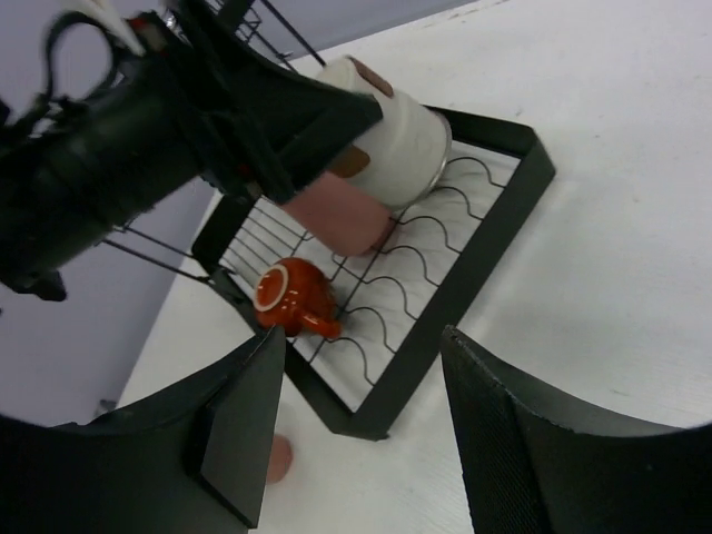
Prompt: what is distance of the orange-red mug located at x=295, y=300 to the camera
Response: The depth is 419 mm.

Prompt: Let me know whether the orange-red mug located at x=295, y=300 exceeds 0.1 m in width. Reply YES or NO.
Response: NO

